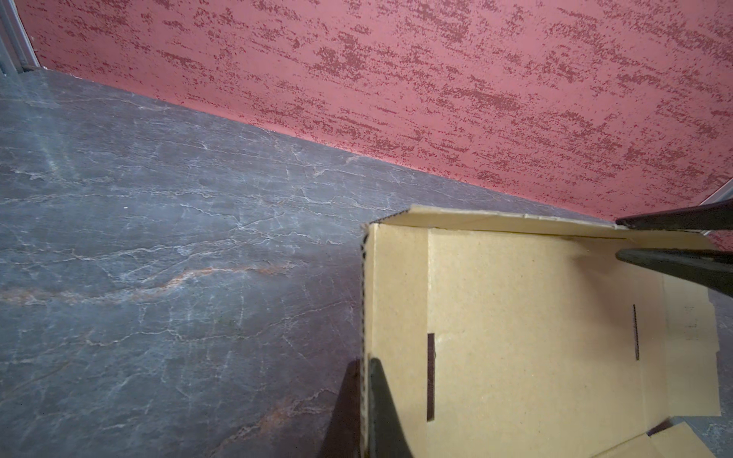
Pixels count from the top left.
How far into the scene is the spot at pixel (354,252), counting from the camera, in m? Round it. Return JSON.
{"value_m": 0.25}

How far into the scene is the spot at pixel (424,21), counting from the camera, in m? Round it. Return JSON.
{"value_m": 0.34}

How far into the scene is the spot at pixel (224,75), counting from the camera, in m? Round it. Return JSON.
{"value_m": 0.38}

How far into the scene is the spot at pixel (253,247), counting from the camera, in m? Round it. Return JSON.
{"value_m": 0.22}

